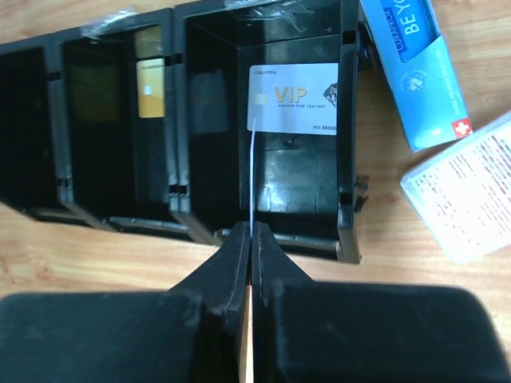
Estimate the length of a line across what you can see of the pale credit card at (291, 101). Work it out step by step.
Actual size ≈ 5.4 cm
Endpoints: (291, 132), (293, 64)
Apparent size = √((293 - 291)² + (132 - 64)²) = 68 px
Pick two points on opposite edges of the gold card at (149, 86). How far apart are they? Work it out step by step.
Actual size ≈ 5.4 cm
Endpoints: (149, 60), (151, 117)
Apparent size = √((151 - 149)² + (117 - 60)²) = 57 px
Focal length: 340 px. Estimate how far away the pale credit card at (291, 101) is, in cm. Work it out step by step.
Depth = focal length × actual size / apparent size = 340 × 5.4 / 68 = 27.0 cm
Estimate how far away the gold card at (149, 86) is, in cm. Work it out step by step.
Depth = focal length × actual size / apparent size = 340 × 5.4 / 57 = 32.2 cm
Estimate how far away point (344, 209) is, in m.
0.196
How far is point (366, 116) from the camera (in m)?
0.259
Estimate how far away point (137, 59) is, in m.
0.328
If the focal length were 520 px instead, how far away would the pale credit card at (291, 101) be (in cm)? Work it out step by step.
Depth = focal length × actual size / apparent size = 520 × 5.4 / 68 = 41.3 cm
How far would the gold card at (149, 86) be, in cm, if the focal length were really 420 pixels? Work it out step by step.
Depth = focal length × actual size / apparent size = 420 × 5.4 / 57 = 39.8 cm
